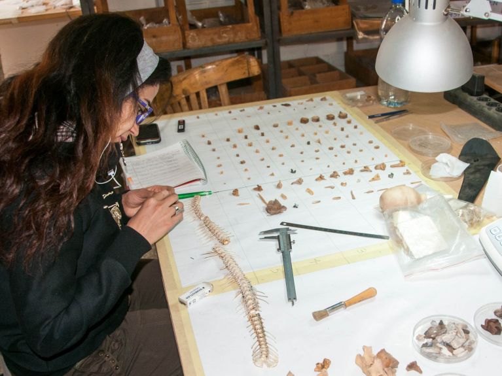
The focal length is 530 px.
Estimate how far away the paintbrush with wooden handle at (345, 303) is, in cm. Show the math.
Edge pixels: (313, 318), (376, 290)
True span across the line of sight ≈ 14.5 cm
Span in the image = √((376 − 313)² + (318 − 290)²) = 69 px
Distance = focal length × true span / span in the image = 530 × 14.5 / 69 = 111.4 cm
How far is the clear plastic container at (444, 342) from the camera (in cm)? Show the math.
Edge pixels: (412, 339), (477, 339)
True span across the line of sight ≈ 12.3 cm
Span in the image = 477 − 412 = 65 px
Distance = focal length × true span / span in the image = 530 × 12.3 / 65 = 100.3 cm
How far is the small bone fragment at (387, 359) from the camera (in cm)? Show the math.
Edge pixels: (378, 351), (397, 368)
True span across the line of sight ≈ 4.6 cm
Span in the image = √((397 − 378)² + (368 − 351)²) = 25 px
Distance = focal length × true span / span in the image = 530 × 4.6 / 25 = 97.5 cm
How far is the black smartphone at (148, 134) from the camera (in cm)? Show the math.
Edge pixels: (135, 138), (161, 138)
True span across the line of sight ≈ 9.5 cm
Span in the image = 161 − 135 = 26 px
Distance = focal length × true span / span in the image = 530 × 9.5 / 26 = 193.7 cm
